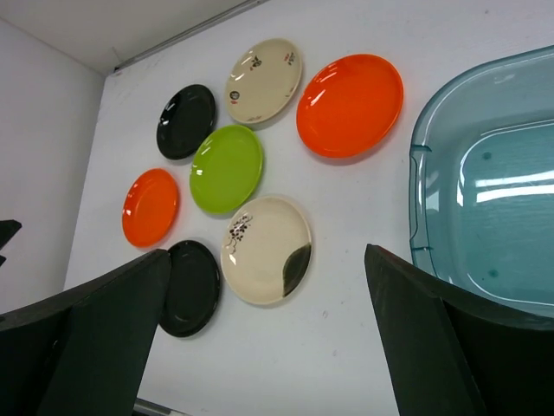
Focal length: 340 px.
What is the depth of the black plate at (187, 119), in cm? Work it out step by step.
Physical size ≈ 14.6 cm
Edges: (161, 152), (210, 91)
Size in pixels = √((210 - 161)² + (152 - 91)²) = 78 px
Distance = focal length × physical size / size in pixels = 340 × 14.6 / 78 = 63.6 cm
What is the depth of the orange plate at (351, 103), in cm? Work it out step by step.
Physical size ≈ 15.0 cm
Edges: (308, 147), (391, 64)
Size in pixels = √((391 - 308)² + (147 - 64)²) = 117 px
Distance = focal length × physical size / size in pixels = 340 × 15.0 / 117 = 43.6 cm
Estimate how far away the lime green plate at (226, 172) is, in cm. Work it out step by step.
Physical size ≈ 14.9 cm
Edges: (217, 213), (235, 125)
Size in pixels = √((235 - 217)² + (213 - 125)²) = 90 px
Distance = focal length × physical size / size in pixels = 340 × 14.9 / 90 = 56.3 cm
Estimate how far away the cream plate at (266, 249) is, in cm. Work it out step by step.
Physical size ≈ 15.4 cm
Edges: (248, 302), (285, 199)
Size in pixels = √((285 - 248)² + (302 - 199)²) = 109 px
Distance = focal length × physical size / size in pixels = 340 × 15.4 / 109 = 48.0 cm
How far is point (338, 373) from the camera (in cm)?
39.6
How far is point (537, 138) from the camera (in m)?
0.34
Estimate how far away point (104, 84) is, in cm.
90.3
